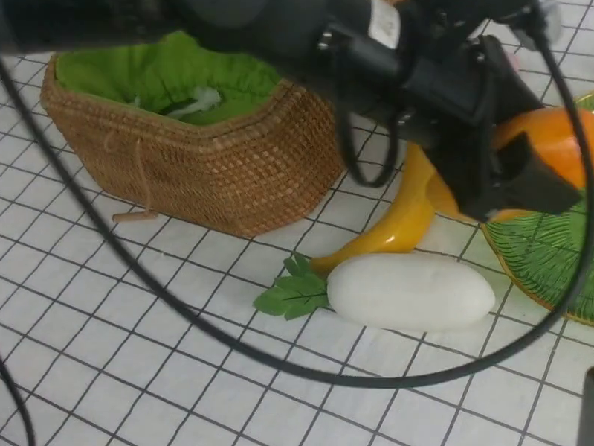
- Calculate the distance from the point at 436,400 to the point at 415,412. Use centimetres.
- 1.7 centimetres
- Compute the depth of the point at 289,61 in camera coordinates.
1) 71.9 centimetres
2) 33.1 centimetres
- 2
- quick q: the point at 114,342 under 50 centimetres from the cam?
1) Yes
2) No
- 2
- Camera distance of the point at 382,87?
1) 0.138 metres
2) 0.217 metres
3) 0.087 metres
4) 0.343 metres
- 4
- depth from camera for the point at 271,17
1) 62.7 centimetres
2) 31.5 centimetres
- 2
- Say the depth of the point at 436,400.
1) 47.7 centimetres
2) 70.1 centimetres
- 1
